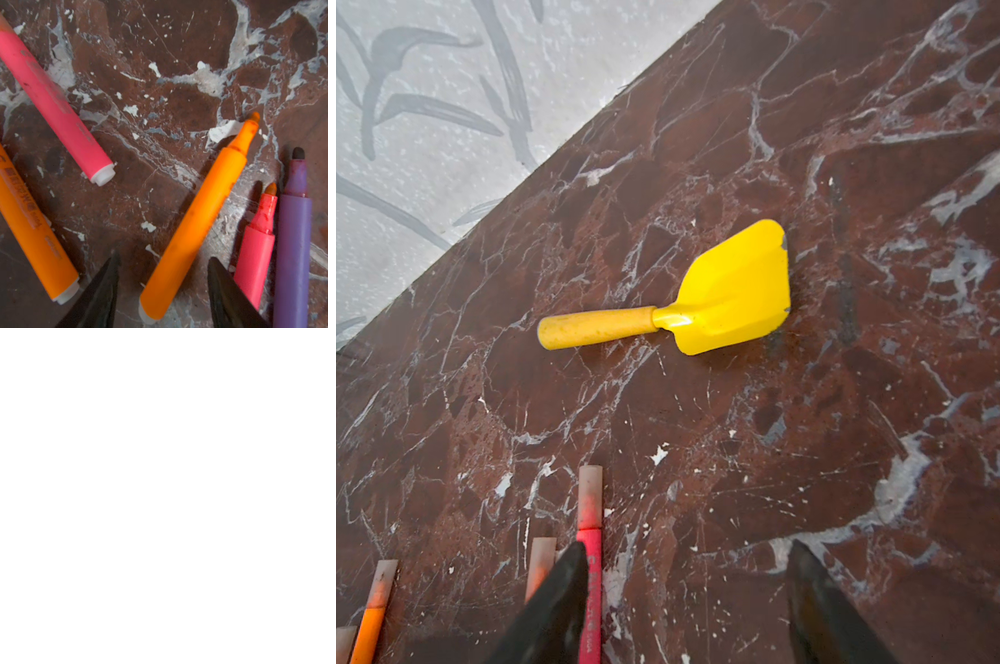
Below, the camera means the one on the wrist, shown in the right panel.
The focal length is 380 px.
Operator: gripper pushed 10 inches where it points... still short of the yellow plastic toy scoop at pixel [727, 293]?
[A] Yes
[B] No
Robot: [B]
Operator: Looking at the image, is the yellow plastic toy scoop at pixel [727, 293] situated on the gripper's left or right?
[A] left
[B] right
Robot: [B]
